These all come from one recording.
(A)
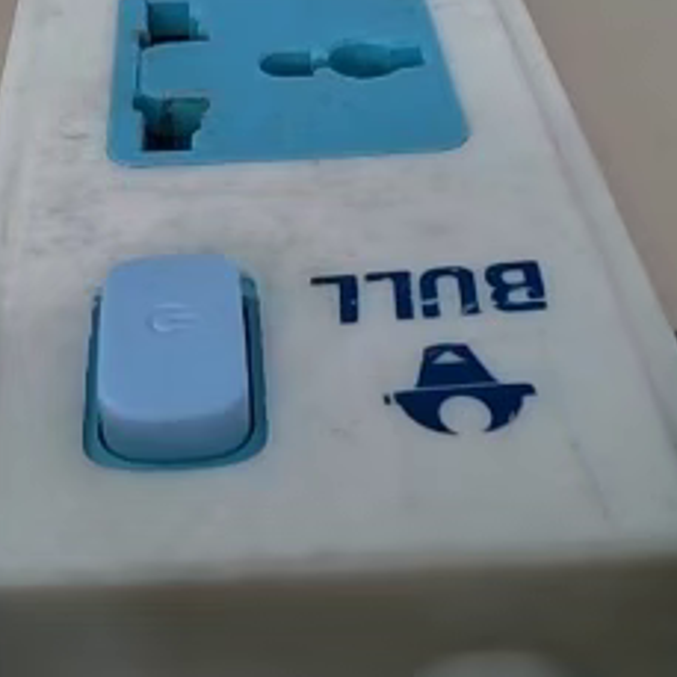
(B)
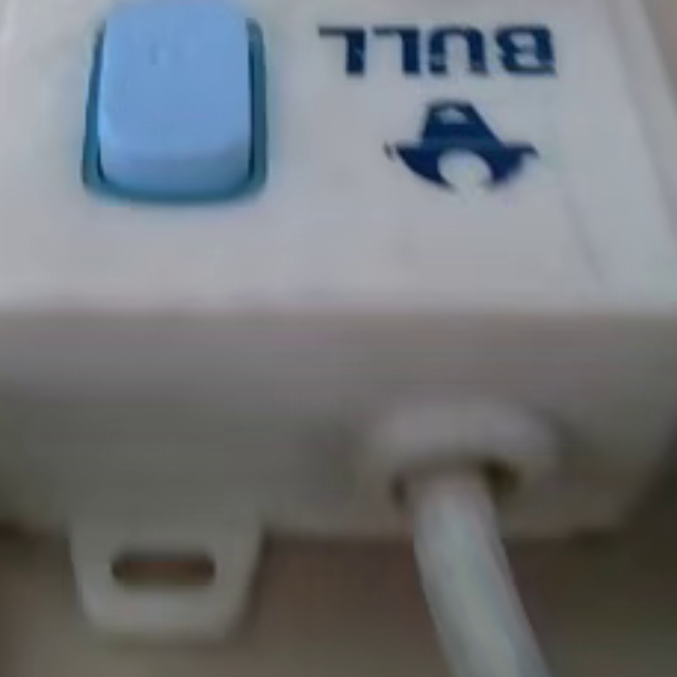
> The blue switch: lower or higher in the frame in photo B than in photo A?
Higher
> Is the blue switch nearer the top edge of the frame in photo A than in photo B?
No
